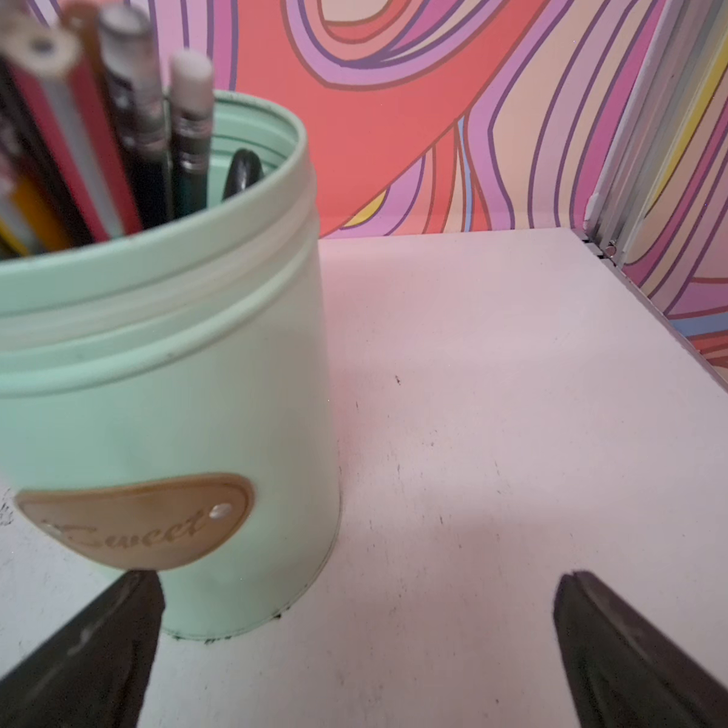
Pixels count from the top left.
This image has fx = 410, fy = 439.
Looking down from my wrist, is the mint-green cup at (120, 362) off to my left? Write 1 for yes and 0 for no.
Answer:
1
